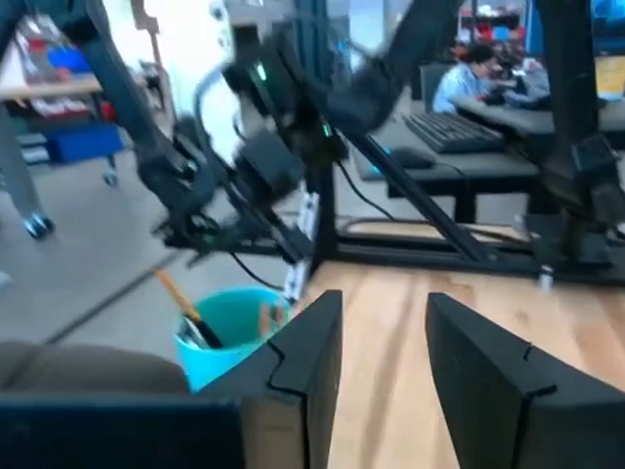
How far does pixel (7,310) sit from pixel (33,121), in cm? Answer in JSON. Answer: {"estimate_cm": 193.0}
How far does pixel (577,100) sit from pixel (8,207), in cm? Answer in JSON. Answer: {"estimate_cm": 430.7}
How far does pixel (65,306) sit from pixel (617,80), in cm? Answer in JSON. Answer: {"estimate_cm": 242.5}
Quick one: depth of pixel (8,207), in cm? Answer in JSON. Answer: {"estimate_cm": 370.8}
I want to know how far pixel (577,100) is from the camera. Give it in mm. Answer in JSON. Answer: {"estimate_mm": 452}
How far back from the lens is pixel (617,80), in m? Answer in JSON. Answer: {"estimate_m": 1.027}
